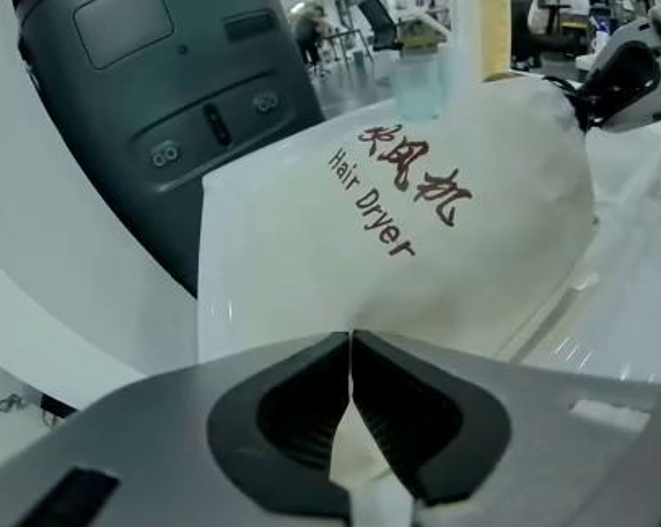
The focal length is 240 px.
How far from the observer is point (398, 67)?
0.872ft

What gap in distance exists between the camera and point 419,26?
1.69 m

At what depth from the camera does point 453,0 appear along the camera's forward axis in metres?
0.21

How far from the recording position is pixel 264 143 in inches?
19.10

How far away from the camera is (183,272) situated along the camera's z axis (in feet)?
1.77

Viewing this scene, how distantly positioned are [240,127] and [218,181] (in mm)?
187

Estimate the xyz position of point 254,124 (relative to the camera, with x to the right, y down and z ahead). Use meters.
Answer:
(-0.165, -0.283, 0.451)

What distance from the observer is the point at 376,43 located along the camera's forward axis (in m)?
1.97

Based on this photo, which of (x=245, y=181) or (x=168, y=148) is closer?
(x=245, y=181)

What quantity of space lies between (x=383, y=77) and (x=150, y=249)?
11.718ft

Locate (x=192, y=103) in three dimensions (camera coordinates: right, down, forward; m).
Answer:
(-0.264, -0.281, 0.363)

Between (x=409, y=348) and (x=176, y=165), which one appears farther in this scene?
(x=176, y=165)

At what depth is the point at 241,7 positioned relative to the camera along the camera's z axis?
0.983 ft

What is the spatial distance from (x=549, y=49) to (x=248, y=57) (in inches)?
76.50

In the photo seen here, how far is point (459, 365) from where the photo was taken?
3.00 inches

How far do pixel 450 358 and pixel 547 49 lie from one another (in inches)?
83.35

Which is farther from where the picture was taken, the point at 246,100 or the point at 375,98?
the point at 375,98

